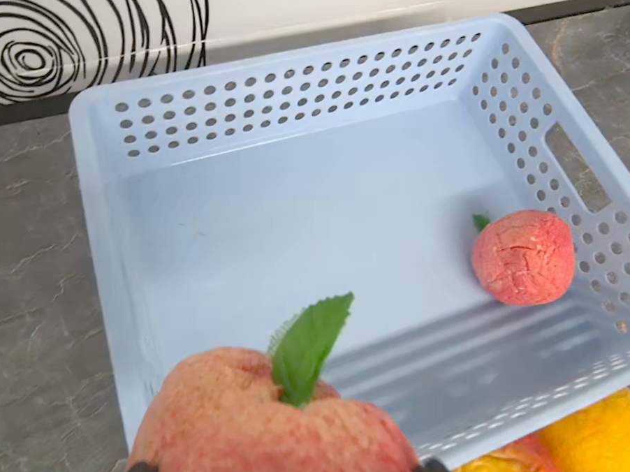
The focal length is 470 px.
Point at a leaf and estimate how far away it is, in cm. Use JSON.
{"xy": [304, 341], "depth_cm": 11.4}
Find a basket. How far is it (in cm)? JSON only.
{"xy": [295, 178], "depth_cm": 37.6}
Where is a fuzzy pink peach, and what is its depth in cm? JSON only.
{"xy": [522, 248], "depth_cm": 31.4}
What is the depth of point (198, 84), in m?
0.313
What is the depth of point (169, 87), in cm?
30.7
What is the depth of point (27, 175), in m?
0.353
